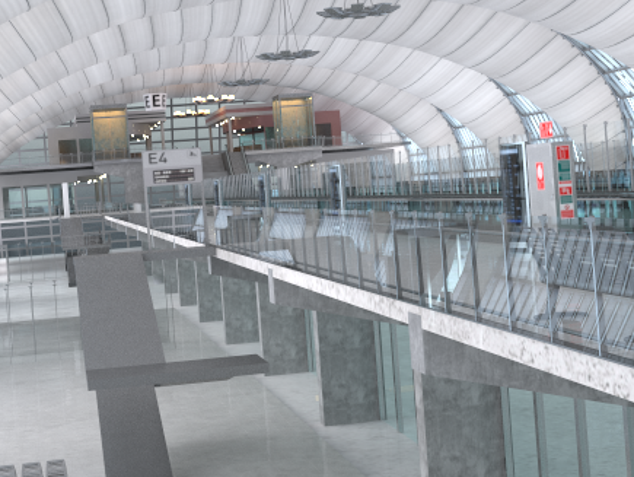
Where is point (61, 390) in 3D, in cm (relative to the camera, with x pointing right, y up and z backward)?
(-870, -515, -4420)

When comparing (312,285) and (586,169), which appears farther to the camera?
(586,169)

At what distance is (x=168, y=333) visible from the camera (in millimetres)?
53508

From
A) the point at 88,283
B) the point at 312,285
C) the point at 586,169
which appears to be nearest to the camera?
the point at 312,285

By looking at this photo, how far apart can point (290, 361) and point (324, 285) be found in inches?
1000

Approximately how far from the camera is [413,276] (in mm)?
14712

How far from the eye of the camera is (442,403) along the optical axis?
2514 cm

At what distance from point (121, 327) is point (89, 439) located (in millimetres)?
7247

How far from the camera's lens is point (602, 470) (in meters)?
20.9

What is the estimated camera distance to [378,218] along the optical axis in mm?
16074

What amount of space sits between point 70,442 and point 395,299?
68.7ft

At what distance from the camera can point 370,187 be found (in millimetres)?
42118

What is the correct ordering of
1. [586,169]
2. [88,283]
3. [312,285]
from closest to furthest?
[312,285], [586,169], [88,283]

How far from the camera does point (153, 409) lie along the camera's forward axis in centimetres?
3113

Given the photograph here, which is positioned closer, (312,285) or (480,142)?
(312,285)

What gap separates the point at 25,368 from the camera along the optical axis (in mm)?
50674

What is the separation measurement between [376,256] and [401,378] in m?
16.9

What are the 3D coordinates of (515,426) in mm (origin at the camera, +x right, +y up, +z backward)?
(3763, -3562, -24809)

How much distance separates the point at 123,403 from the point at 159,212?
61.0ft

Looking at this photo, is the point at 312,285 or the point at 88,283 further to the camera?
the point at 88,283

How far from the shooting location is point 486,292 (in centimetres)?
1225

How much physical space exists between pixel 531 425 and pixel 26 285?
34916 mm

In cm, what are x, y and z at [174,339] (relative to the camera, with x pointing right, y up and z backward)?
(-590, -414, -5355)
